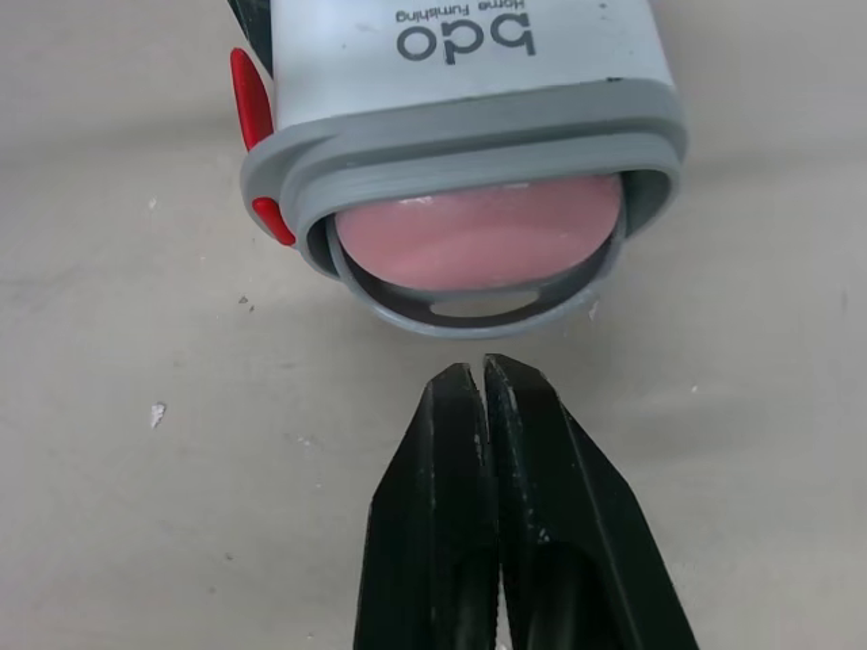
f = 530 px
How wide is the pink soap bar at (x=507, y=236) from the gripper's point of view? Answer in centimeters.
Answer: 1.6 cm
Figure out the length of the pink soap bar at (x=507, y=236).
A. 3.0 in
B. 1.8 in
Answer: B. 1.8 in
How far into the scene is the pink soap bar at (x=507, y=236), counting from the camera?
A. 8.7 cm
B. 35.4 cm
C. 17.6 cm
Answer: A. 8.7 cm
